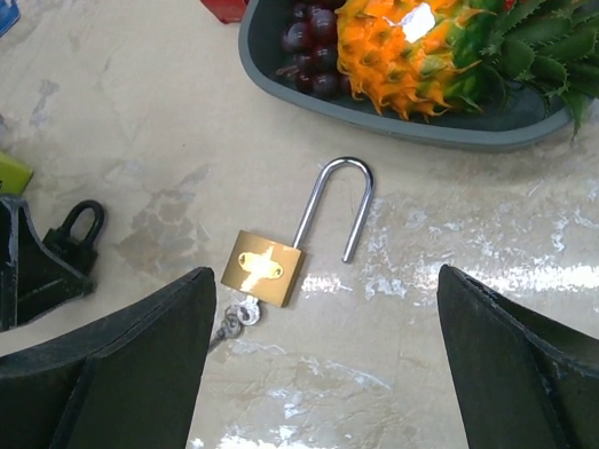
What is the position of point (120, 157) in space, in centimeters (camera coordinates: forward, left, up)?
(45.0, 17.4, 6.5)

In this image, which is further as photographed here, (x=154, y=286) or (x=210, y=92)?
(x=210, y=92)

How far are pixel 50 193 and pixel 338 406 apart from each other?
0.362 metres

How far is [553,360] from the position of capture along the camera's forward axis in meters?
0.070

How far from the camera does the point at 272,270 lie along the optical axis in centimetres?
34.2

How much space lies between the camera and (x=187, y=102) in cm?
43.4

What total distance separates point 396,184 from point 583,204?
0.413ft

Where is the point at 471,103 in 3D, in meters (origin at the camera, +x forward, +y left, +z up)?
(0.265, -0.104, 0.073)

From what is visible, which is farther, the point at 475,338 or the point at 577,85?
the point at 577,85

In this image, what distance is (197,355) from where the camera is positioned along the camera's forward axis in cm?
13.0

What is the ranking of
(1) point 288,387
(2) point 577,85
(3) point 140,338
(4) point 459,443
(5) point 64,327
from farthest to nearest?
(5) point 64,327 > (1) point 288,387 > (4) point 459,443 > (2) point 577,85 > (3) point 140,338

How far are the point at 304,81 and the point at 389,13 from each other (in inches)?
4.10

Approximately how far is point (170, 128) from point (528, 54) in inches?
12.59

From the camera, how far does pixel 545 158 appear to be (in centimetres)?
29.8

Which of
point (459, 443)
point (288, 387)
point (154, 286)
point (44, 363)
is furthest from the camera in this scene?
point (154, 286)

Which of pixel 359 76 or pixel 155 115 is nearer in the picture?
pixel 359 76

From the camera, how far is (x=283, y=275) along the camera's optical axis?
0.339 m

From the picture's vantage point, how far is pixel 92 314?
1.368ft

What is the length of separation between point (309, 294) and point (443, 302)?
209 mm

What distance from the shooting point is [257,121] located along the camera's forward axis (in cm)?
39.7

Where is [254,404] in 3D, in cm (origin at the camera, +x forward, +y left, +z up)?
(33.8, 3.3, -13.4)

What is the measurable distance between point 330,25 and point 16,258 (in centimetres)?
27.9

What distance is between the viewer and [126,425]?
8.6 cm
